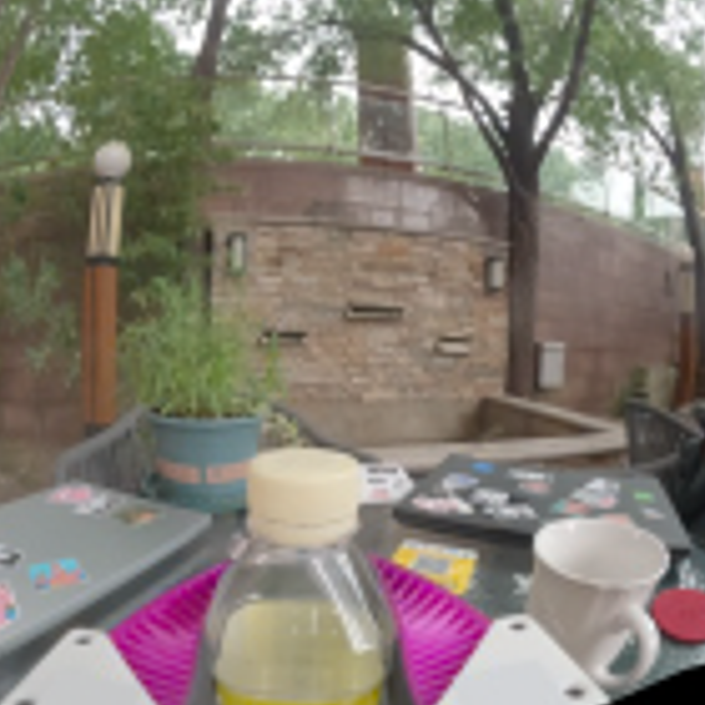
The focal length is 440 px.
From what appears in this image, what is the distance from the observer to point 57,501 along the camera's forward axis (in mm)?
390

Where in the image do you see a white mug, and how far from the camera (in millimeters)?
[596, 586], 179 millimeters

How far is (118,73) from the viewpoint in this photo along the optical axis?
7.504 feet

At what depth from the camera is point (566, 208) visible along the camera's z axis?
3806 millimetres

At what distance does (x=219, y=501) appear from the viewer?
0.464 meters

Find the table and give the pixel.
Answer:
(480, 581)

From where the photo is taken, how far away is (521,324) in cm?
369.3

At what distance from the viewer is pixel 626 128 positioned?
3.647 m

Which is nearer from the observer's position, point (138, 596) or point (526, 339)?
point (138, 596)

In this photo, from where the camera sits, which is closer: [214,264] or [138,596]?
[138,596]

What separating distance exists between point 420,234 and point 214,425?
11.193ft

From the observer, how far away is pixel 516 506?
471 millimetres

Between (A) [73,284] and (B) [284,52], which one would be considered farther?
(B) [284,52]

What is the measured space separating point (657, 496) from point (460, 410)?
3286 mm

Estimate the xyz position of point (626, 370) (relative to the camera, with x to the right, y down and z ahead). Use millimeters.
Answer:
(2932, 106, 3990)

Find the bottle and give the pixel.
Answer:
(299, 642)

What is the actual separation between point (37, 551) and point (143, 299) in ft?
8.433

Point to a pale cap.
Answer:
[304,490]

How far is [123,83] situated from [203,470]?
121.08 inches

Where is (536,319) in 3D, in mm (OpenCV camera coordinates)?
(1660, -321, 3718)

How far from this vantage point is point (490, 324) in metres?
3.755
